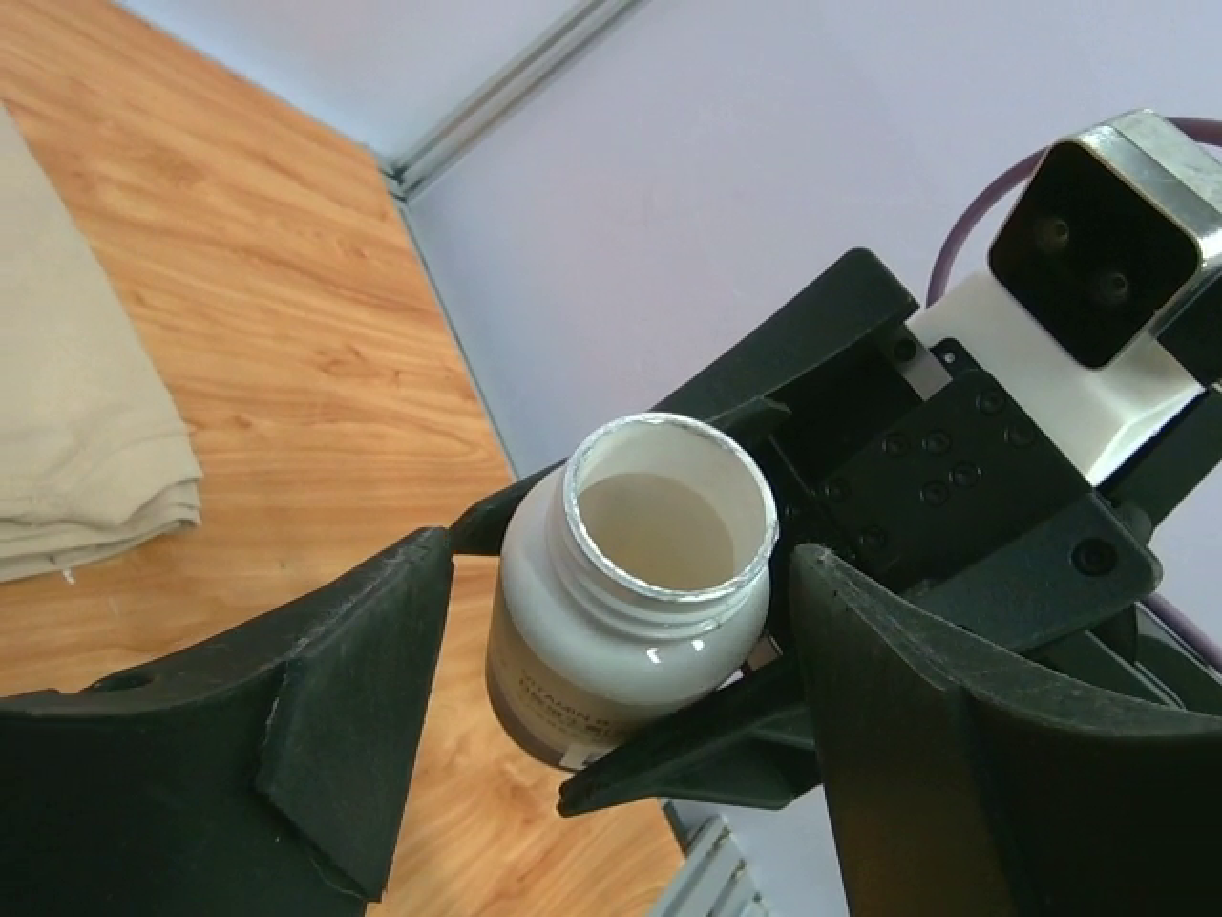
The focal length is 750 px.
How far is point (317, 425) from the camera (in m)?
0.474
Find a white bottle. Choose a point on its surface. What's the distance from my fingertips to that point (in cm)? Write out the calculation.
Where the fingertips would meet: pixel (619, 558), depth: about 14.9 cm
White bottle: pixel (631, 610), depth: about 11.4 cm
Forward = object depth - fingertip depth = 11.4 - 14.9 = -3.5 cm
Right of the fingertips: about 0.2 cm
Down from the fingertips: about 0.4 cm
Distance = sqrt(forward^2 + right^2 + down^2) = sqrt((-3.5)^2 + 0.2^2 + 0.4^2) = 3.5 cm
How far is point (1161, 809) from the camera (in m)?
0.051
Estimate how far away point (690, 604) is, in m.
0.112
